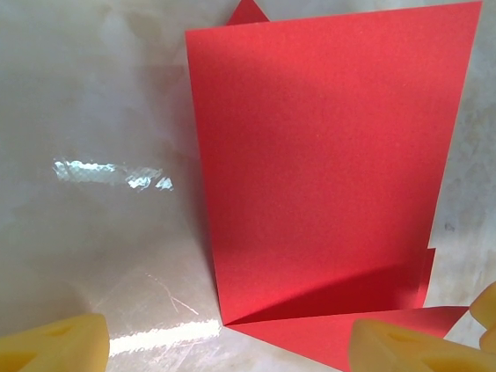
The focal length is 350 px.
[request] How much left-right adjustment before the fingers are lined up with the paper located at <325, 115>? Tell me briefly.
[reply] 26 mm to the right.
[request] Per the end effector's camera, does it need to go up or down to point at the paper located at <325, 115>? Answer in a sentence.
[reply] Camera frame says up.
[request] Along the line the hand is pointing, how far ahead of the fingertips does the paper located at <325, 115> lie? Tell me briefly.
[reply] 28 mm or so.
